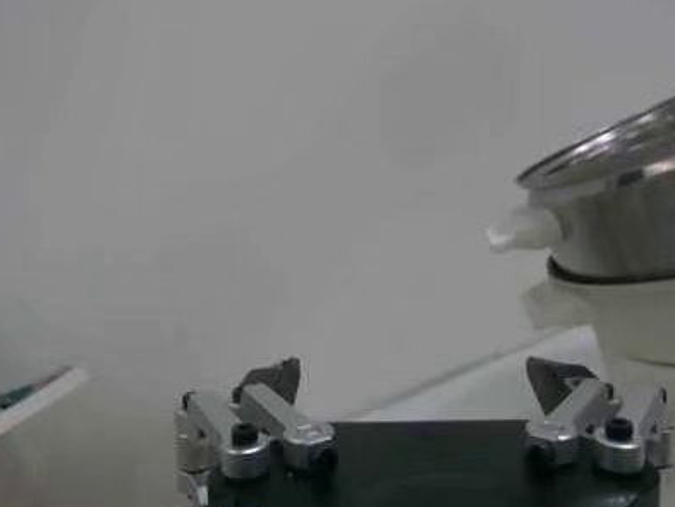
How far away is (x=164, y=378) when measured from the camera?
0.756 meters

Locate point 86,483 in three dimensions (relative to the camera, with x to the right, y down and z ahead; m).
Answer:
(-0.332, 0.306, 0.788)

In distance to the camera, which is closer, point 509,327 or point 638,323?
point 638,323

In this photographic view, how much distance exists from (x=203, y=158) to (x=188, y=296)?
6.87 inches

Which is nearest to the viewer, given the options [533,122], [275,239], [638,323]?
[638,323]

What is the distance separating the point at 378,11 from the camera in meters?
0.660

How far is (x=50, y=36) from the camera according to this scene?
0.705 m

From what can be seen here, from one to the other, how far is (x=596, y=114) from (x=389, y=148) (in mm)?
254

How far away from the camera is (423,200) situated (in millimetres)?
688

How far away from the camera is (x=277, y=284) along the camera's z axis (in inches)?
28.45

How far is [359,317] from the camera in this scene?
718 mm

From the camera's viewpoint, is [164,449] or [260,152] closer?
[260,152]

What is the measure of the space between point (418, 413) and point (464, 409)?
67 millimetres

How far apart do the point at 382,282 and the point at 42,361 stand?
45.4cm

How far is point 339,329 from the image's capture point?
28.48 inches

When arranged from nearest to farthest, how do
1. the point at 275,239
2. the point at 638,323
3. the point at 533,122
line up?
the point at 638,323 → the point at 533,122 → the point at 275,239

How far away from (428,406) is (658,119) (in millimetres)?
390

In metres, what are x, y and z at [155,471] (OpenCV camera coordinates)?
(-0.239, 0.288, 0.777)

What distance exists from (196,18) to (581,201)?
1.773 feet

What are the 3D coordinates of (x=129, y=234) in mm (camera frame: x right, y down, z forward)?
(-259, -24, 732)

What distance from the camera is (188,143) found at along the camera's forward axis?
707 mm

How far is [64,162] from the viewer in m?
0.727

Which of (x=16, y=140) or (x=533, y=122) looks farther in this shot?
(x=16, y=140)
